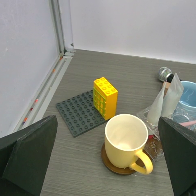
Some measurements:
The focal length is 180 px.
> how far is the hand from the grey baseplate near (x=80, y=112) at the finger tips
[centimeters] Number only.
36.5
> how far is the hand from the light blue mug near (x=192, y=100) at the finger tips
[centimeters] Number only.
40.1
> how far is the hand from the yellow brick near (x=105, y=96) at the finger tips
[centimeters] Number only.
27.9
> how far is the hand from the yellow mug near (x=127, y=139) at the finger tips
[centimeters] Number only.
26.0
